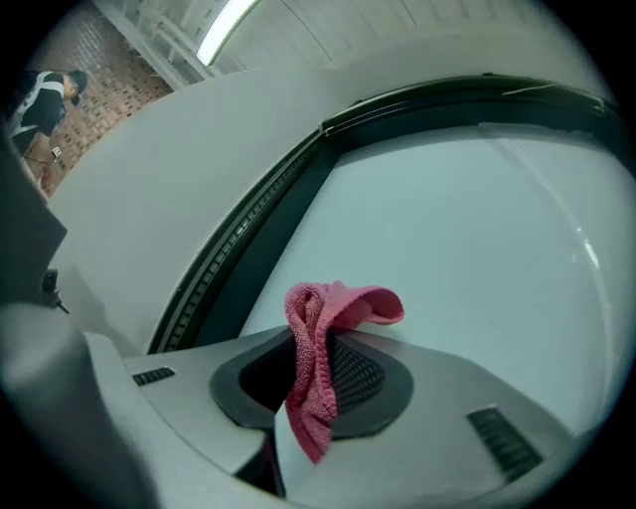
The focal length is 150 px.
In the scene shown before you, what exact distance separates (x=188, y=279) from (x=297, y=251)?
179 millimetres

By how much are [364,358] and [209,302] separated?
18.6 cm

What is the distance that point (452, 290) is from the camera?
98mm

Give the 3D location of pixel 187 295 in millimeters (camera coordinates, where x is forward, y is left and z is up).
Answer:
(148, 159, -53)

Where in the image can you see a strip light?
(225, 25)

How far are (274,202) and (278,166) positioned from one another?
14.1cm

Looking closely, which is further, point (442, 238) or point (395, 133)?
point (395, 133)

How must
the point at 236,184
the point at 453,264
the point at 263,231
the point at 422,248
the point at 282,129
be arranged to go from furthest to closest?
1. the point at 282,129
2. the point at 236,184
3. the point at 263,231
4. the point at 422,248
5. the point at 453,264

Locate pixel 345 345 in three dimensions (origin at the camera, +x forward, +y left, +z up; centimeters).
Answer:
(7.8, -1.7, -5.4)

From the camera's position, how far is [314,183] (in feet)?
1.04

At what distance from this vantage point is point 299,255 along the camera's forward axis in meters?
0.23

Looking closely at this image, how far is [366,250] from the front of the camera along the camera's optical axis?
171 mm

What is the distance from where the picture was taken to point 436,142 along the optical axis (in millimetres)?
214

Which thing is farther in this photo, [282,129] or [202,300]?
[282,129]

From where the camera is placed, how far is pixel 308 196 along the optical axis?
0.998ft

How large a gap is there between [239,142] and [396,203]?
1.094 ft

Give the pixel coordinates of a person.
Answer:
(45, 95)

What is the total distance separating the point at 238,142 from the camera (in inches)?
10.27

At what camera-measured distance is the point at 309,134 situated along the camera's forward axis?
426 millimetres
